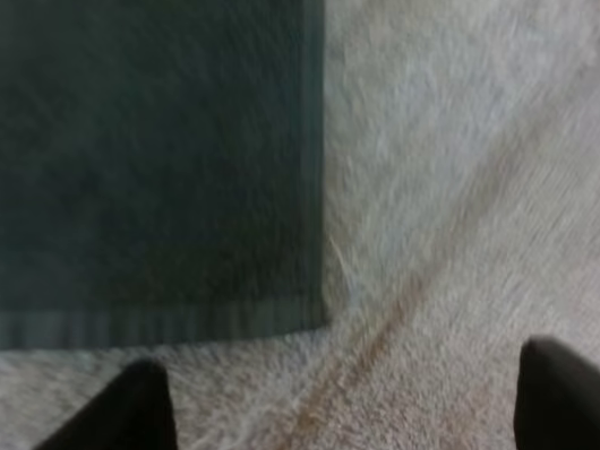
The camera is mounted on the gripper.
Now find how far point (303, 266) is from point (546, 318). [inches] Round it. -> Around 3in.
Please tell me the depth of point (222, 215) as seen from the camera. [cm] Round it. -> Estimated at 19cm.
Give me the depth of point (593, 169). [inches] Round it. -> 8in from the camera.
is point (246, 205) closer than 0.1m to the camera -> no
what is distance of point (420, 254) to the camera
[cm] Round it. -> Around 20cm.
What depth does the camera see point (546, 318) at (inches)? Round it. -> 8in or so.
